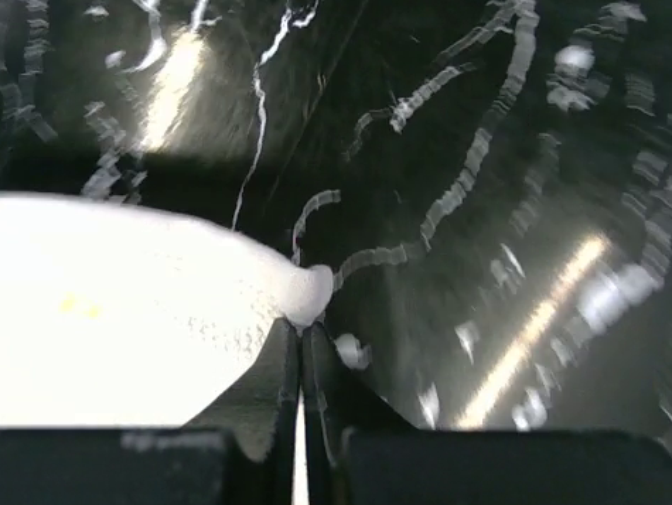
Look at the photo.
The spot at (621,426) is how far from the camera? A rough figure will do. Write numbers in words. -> Twenty-two centimetres.
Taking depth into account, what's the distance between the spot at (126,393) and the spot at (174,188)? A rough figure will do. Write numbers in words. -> Eight centimetres.
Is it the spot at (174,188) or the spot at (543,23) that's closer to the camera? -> The spot at (543,23).
